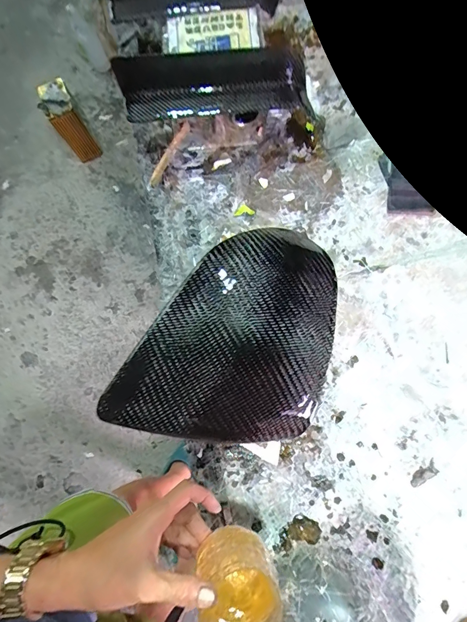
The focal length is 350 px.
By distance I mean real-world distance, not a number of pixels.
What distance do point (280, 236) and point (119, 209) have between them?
3.988ft

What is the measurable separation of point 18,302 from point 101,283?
33.0cm

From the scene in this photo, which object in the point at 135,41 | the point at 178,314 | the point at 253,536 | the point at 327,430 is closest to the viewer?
the point at 178,314

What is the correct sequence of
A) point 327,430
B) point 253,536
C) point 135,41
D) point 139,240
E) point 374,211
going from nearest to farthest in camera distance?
1. point 253,536
2. point 327,430
3. point 374,211
4. point 135,41
5. point 139,240

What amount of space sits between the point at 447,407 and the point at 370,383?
0.106m

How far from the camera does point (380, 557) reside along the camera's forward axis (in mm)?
453

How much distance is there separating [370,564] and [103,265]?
124.7 centimetres

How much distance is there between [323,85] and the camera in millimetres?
633

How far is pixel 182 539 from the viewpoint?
0.367 metres

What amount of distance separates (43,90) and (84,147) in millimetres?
346

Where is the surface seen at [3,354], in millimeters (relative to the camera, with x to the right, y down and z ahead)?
(-860, 163, 1312)

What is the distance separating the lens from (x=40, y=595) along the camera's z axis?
0.279 meters

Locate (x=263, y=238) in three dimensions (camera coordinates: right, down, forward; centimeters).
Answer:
(2.8, -6.9, 33.4)

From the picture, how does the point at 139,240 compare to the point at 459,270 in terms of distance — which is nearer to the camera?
the point at 459,270

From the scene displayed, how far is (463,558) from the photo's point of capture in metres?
0.441

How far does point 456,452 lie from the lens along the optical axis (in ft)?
1.561

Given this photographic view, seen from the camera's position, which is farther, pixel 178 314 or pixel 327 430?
pixel 327 430

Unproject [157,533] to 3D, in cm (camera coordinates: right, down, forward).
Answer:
(-6.9, 20.2, 32.0)

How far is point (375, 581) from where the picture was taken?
0.439 meters

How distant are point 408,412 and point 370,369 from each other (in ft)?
0.252

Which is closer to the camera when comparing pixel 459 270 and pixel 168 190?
pixel 459 270

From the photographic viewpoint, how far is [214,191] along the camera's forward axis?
0.592 meters

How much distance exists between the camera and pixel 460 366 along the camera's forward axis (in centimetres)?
50.5
